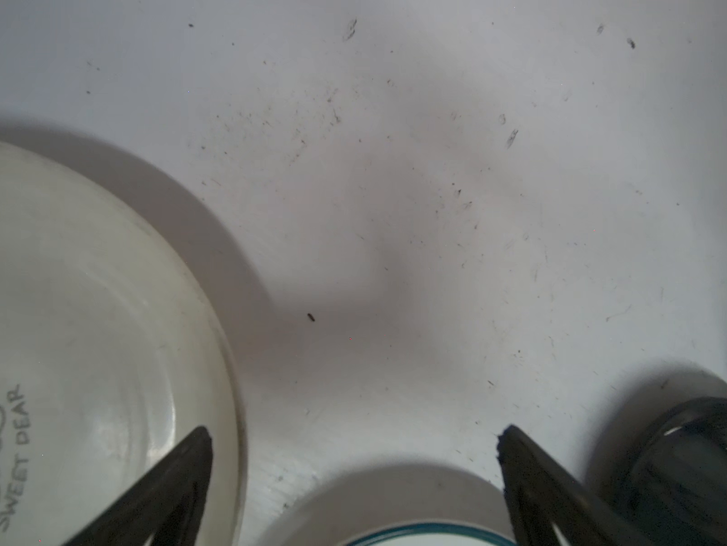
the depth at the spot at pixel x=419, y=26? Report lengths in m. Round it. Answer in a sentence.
Relative to the camera, the spot at pixel x=419, y=26 sits at a depth of 0.16 m.
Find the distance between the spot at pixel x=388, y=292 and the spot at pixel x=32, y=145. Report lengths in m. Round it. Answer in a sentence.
The Euclidean distance from the spot at pixel x=388, y=292 to the spot at pixel x=32, y=145 measures 0.15 m.
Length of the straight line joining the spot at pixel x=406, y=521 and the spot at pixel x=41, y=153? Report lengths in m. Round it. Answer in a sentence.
The spot at pixel x=406, y=521 and the spot at pixel x=41, y=153 are 0.21 m apart.
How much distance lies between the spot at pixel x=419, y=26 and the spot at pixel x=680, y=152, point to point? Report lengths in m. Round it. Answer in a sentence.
The actual distance between the spot at pixel x=419, y=26 and the spot at pixel x=680, y=152 is close to 0.18 m.
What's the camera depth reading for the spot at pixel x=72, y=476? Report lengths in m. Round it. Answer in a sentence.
The distance from the camera to the spot at pixel x=72, y=476 is 0.11 m.
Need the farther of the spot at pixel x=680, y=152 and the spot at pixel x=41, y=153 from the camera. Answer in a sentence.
Of the spot at pixel x=680, y=152 and the spot at pixel x=41, y=153, the one farther from the camera is the spot at pixel x=680, y=152.
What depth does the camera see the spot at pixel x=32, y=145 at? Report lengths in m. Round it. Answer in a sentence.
The estimated depth of the spot at pixel x=32, y=145 from the camera is 0.11 m.
